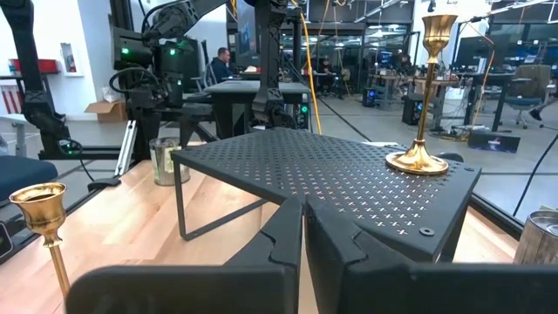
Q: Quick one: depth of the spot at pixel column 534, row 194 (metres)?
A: Along the camera's viewing axis, the spot at pixel column 534, row 194 is 2.492 metres out.
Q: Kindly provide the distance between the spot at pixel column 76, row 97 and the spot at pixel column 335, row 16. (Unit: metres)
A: The estimated distance from the spot at pixel column 335, row 16 to the spot at pixel column 76, row 97 is 4.435 metres.
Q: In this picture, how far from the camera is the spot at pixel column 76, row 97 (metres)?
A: The estimated depth of the spot at pixel column 76, row 97 from the camera is 4.397 metres.
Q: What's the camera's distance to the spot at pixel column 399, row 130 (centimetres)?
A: The range from the camera to the spot at pixel column 399, row 130 is 438.0 centimetres.
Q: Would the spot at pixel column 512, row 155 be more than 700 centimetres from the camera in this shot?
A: No
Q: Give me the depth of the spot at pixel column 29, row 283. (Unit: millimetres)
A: The range from the camera to the spot at pixel column 29, row 283 is 337 millimetres.
